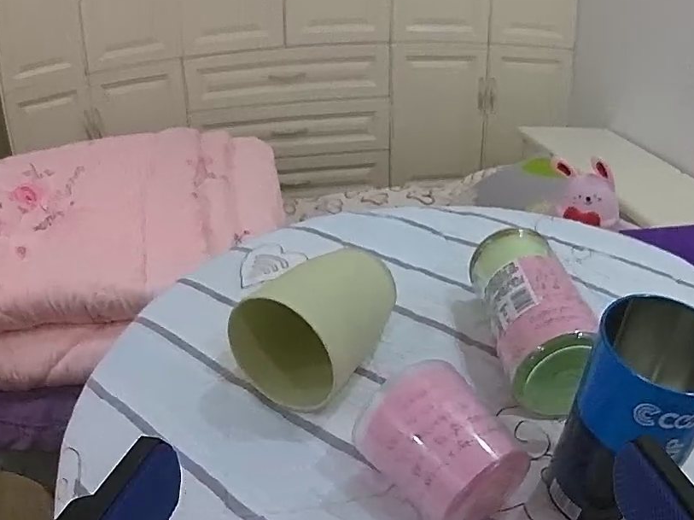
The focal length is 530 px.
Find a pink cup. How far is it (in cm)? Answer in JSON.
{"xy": [443, 445], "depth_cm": 22.5}
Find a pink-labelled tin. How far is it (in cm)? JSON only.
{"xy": [527, 318], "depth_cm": 29.9}
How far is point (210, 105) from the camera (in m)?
1.811
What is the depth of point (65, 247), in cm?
80.4
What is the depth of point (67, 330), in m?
0.744
